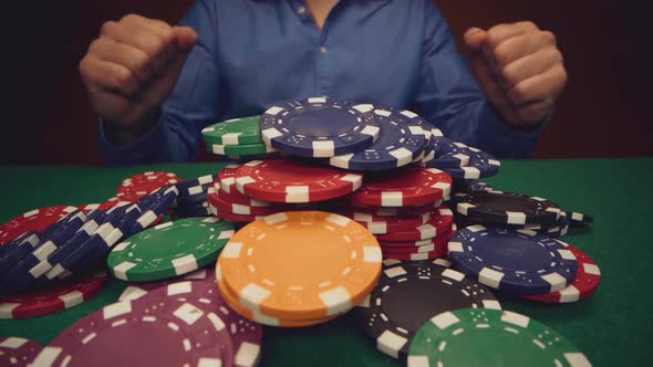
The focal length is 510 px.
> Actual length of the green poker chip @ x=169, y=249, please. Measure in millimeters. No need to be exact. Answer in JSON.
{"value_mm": 38}
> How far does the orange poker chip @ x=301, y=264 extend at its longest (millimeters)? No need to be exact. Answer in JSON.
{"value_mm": 41}
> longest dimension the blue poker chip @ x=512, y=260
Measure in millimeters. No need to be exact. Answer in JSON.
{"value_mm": 39}
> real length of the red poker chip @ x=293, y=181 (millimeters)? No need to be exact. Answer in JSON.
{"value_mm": 37}
